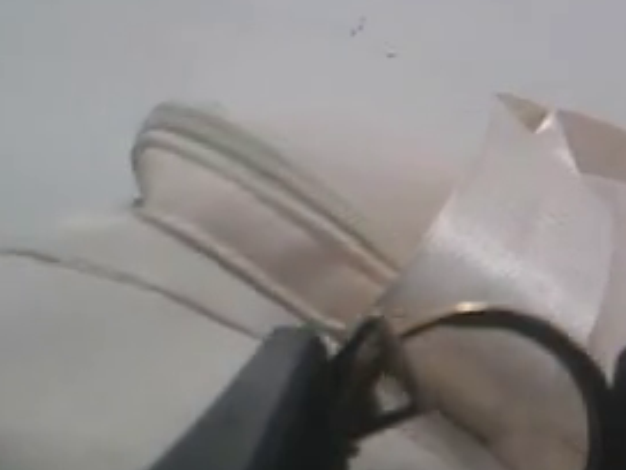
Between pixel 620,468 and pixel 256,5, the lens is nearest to pixel 620,468.
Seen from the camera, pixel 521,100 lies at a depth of 40.6 cm.
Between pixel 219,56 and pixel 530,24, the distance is 12.0 cm.
